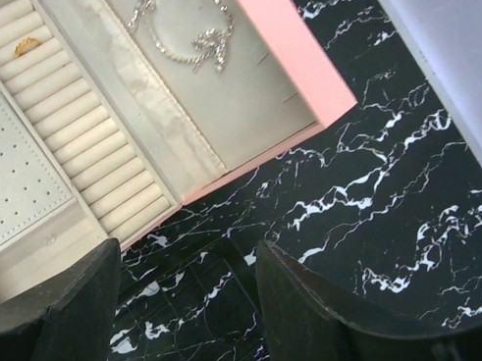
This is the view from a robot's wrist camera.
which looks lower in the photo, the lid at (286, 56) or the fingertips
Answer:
the fingertips
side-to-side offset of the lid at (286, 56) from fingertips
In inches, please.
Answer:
right by 1.8 inches
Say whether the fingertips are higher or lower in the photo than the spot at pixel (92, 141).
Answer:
lower
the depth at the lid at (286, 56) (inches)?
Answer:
6.8 inches
